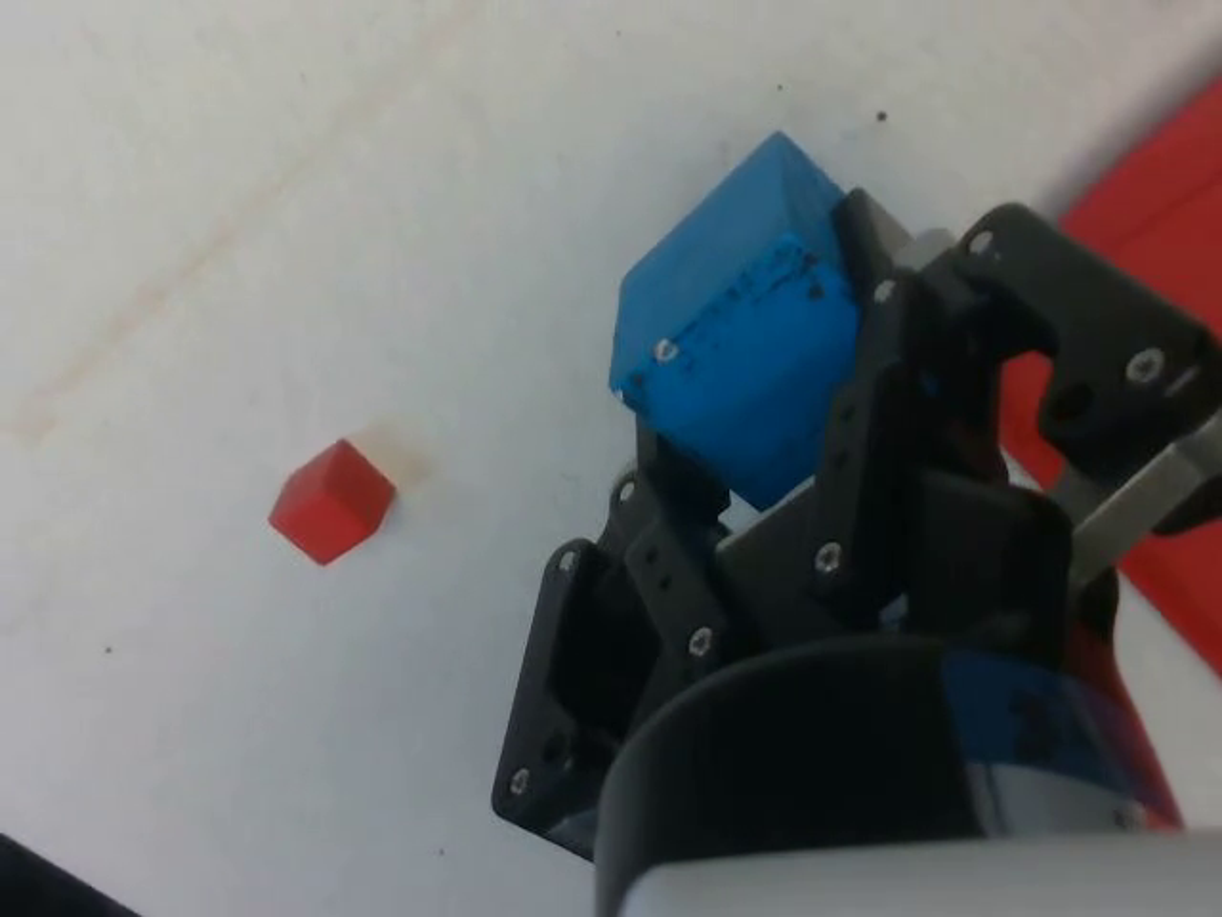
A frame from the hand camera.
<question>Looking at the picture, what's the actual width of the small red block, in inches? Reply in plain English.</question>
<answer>Measured across, the small red block comes to 1.6 inches.</answer>
